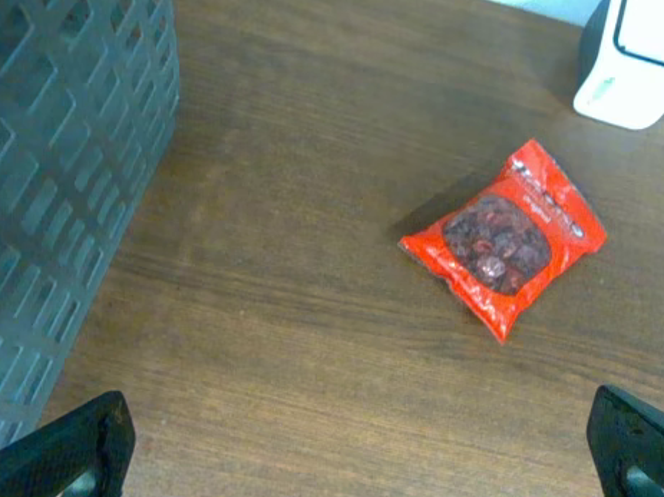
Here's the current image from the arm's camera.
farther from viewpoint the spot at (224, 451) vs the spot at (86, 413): spot at (224, 451)
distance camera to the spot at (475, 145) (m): 0.448
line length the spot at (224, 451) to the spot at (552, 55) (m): 0.516
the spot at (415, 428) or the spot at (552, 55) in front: spot at (415, 428)
